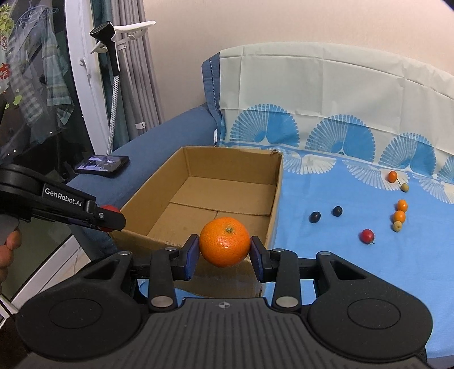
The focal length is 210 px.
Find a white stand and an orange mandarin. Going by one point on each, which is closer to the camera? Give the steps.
White stand: at (134, 28), depth ≈ 59.0 cm
Orange mandarin: at (224, 241), depth ≈ 12.6 cm
Depths: 12.6 < 59.0
Closer: orange mandarin
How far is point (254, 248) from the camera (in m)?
0.117
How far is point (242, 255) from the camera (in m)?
0.129
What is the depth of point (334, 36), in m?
0.594
